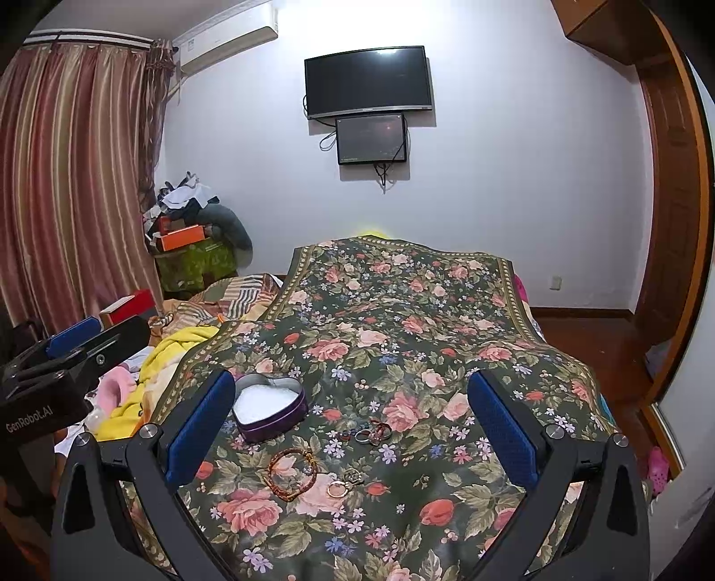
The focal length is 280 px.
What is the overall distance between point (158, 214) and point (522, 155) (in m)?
2.383

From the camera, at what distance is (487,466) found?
181mm

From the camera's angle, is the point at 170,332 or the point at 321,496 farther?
the point at 170,332

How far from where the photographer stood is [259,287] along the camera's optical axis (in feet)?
3.952

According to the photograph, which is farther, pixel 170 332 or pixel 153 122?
pixel 153 122

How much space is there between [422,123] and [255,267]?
1.489 metres

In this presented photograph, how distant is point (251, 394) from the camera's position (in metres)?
0.337

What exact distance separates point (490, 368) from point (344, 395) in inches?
7.80

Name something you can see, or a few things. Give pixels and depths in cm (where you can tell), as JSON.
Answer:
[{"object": "tin", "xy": [271, 411], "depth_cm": 30.6}, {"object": "rings", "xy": [373, 432]}, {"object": "bracelet", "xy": [292, 473]}]

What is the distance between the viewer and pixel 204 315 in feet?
3.218

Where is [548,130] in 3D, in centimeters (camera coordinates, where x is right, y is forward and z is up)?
(119.5, 110.3, 98.8)

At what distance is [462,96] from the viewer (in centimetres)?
118.1

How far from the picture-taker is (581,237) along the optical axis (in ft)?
4.236

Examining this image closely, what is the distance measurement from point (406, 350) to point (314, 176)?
1467 mm

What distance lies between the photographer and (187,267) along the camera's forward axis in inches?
59.76

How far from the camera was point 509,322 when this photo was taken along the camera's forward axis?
2.174 feet

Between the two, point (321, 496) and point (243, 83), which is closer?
point (321, 496)

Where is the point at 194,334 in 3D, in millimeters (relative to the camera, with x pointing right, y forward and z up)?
(-374, 592, -93)
